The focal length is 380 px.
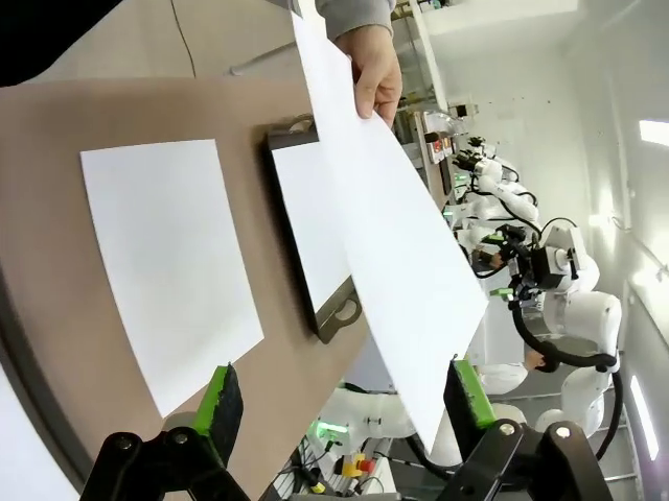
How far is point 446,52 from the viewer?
4.262 meters

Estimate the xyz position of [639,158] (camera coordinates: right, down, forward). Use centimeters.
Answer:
(299.4, -93.7, 271.5)

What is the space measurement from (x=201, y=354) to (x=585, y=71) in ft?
16.405

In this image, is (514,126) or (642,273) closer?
(642,273)

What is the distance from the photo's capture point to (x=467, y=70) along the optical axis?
14.569 ft

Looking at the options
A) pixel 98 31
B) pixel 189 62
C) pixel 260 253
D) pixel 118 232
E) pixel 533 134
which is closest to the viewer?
pixel 118 232

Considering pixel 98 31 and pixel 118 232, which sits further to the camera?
pixel 98 31

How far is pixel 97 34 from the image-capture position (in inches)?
44.11

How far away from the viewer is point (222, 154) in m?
0.500

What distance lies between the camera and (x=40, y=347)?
25.2 centimetres

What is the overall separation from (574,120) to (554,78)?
62.5 cm

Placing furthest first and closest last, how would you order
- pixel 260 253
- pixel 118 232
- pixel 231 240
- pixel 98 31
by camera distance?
1. pixel 98 31
2. pixel 260 253
3. pixel 231 240
4. pixel 118 232

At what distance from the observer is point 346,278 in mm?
806

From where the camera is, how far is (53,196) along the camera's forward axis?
0.279 metres

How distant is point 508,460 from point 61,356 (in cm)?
35.0

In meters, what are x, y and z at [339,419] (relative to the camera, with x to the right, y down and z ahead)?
(0.017, 0.407, 0.869)

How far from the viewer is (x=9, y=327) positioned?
22.6 cm

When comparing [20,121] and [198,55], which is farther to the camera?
[198,55]

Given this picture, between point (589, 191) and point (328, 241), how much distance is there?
5.121 m

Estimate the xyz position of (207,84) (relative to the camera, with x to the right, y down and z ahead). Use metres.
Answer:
(-0.176, -0.240, 0.476)

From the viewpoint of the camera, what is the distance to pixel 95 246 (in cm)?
31.9

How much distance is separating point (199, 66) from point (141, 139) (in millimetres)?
1594

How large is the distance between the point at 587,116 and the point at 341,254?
475.8 cm
